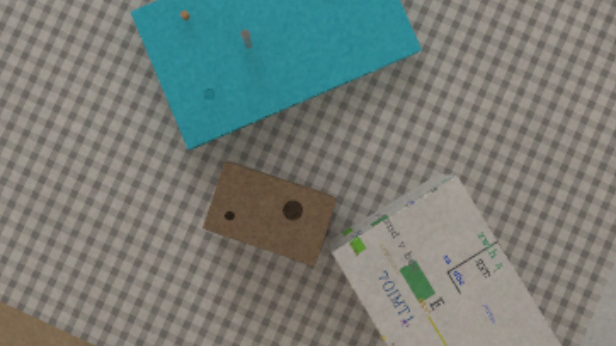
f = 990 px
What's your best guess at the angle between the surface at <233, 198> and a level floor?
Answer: ~0 degrees
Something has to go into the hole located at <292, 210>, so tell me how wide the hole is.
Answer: ~0.014 meters
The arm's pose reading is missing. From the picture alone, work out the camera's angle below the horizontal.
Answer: ~89 degrees
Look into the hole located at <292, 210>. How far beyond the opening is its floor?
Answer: ~0.013 meters
